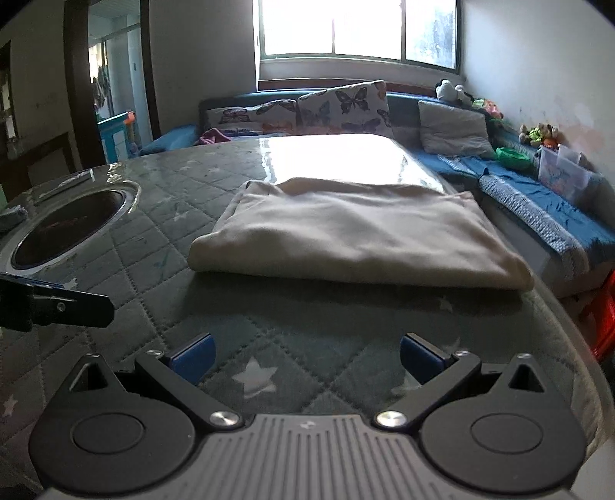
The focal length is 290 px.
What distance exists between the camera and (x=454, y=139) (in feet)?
5.87

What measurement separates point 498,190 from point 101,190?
1.72 metres

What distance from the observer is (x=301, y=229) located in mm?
227

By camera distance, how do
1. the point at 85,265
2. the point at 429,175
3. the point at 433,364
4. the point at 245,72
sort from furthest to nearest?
the point at 245,72 > the point at 429,175 > the point at 85,265 > the point at 433,364

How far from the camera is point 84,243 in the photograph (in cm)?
28.2

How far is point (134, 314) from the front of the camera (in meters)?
0.19

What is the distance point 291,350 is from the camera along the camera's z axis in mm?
169

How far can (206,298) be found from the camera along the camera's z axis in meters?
0.20

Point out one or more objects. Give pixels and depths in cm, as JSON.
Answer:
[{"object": "blue sofa", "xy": [546, 208], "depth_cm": 108.1}, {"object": "cream garment", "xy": [354, 239], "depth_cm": 21.8}]

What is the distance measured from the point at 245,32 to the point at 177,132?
915 mm

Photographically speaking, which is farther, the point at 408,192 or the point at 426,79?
the point at 426,79

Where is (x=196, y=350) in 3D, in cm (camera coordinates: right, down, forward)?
(-4.4, 3.3, 10.3)

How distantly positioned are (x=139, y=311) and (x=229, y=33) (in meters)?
2.18

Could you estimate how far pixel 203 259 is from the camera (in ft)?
0.70

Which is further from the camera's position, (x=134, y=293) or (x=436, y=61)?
(x=436, y=61)

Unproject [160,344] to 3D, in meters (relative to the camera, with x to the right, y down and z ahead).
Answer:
(-0.101, 0.052, 0.170)

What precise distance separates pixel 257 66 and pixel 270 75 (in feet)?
1.37

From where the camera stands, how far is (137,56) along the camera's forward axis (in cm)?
262.7
